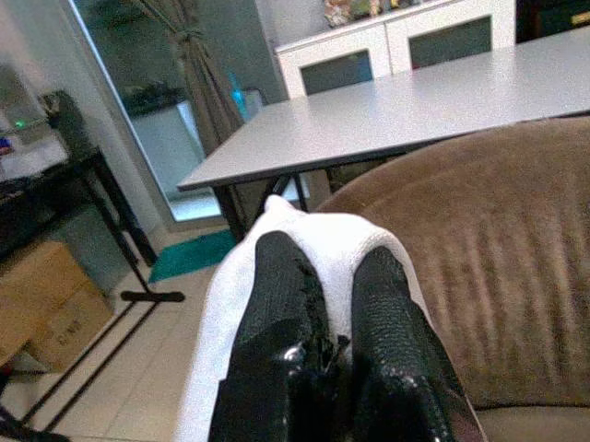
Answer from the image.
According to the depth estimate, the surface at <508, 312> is 48 cm from the camera.
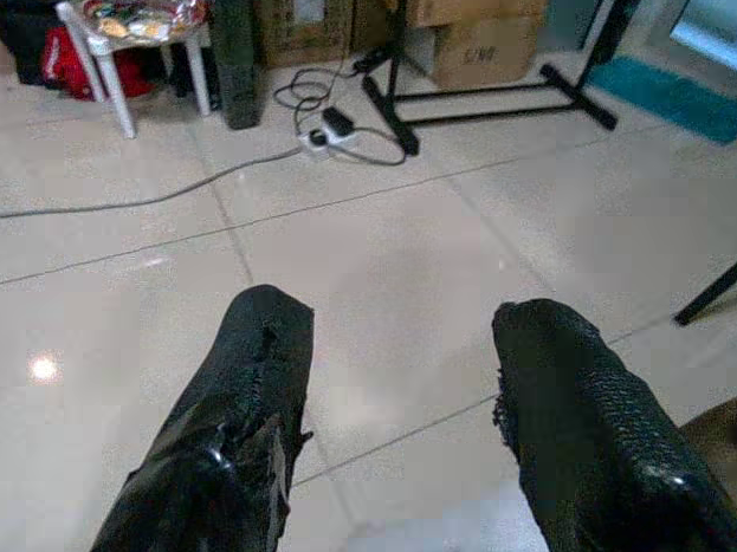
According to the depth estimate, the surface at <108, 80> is 107 cm from the camera.
